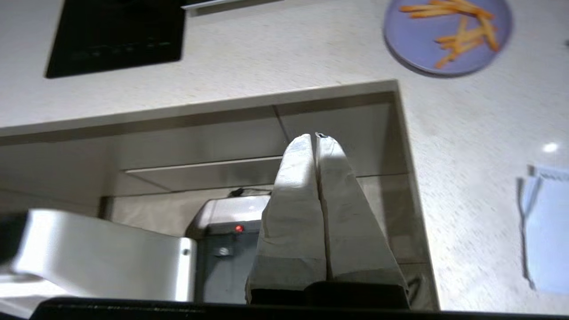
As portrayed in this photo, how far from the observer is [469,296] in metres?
0.369

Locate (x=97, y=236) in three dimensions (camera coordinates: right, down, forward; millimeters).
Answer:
(-215, 86, 328)

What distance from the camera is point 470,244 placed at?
1.266 ft

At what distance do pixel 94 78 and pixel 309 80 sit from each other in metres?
0.466

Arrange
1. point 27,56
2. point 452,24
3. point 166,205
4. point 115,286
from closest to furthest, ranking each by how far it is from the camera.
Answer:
point 115,286, point 452,24, point 27,56, point 166,205

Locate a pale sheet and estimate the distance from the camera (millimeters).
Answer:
(546, 226), 374 millimeters

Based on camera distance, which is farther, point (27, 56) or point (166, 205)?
point (166, 205)

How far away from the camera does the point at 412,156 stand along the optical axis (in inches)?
17.07

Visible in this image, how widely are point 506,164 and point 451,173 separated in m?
0.074

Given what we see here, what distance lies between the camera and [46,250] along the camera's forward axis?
0.915ft

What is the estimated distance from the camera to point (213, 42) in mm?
564

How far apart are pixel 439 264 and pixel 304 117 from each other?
1.202 feet

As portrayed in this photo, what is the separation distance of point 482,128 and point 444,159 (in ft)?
0.247

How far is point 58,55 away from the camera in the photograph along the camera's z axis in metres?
0.656

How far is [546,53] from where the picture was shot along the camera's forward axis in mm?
426

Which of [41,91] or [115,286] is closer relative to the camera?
[115,286]

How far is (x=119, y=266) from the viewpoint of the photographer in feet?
1.152

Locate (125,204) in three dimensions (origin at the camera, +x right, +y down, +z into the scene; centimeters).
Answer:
(-77.5, 20.6, 139.3)
